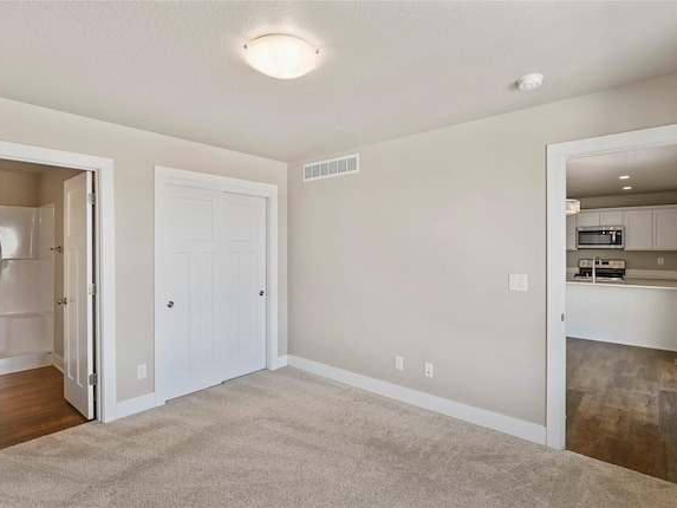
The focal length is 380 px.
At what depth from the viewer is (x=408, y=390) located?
3.55m

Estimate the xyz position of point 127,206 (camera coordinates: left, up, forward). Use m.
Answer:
(1.79, 0.41, 3.28)

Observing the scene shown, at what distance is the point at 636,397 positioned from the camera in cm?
359

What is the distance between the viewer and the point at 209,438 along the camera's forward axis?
2.88 metres

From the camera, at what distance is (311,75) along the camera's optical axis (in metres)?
2.28

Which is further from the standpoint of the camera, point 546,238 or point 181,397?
point 181,397

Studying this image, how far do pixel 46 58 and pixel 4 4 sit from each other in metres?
0.50

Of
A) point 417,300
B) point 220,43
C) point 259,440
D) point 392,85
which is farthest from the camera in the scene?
point 417,300

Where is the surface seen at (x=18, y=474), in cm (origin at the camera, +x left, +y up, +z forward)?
(200, -138, 243)

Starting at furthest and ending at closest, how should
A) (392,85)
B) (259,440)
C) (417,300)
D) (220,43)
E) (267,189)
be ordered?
(267,189) > (417,300) > (259,440) > (392,85) > (220,43)

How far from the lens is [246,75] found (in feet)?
7.46

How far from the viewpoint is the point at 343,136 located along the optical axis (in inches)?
139

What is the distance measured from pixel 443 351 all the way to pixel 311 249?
1.85m

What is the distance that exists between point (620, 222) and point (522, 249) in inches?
225

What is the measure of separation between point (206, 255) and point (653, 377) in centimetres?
495

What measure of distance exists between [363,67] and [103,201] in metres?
2.34

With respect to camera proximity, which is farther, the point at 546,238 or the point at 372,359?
the point at 372,359

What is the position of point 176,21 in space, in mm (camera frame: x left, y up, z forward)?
(734, 1055, 1753)

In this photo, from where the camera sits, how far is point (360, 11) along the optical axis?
5.46 feet

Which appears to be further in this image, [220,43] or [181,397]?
[181,397]

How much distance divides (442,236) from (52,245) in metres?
4.68

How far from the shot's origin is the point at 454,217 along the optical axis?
3.23 m

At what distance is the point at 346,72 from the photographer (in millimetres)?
2247
